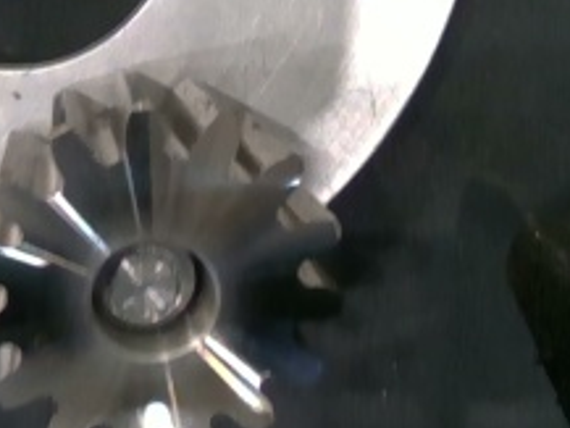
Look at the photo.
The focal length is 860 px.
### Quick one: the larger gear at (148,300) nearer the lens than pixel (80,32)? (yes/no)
yes

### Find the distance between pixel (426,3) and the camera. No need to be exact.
14 cm

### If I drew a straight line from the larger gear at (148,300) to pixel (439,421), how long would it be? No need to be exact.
9 cm

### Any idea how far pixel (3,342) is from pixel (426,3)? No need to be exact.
8 cm

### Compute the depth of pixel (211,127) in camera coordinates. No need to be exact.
11 cm

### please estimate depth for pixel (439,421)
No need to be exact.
17 cm

